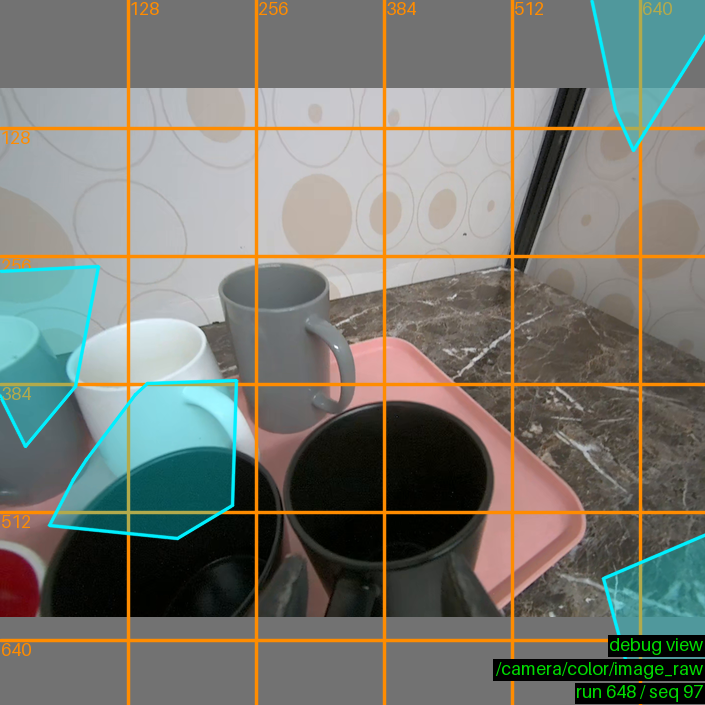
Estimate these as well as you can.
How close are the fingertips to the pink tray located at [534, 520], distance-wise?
roughly 20.0cm
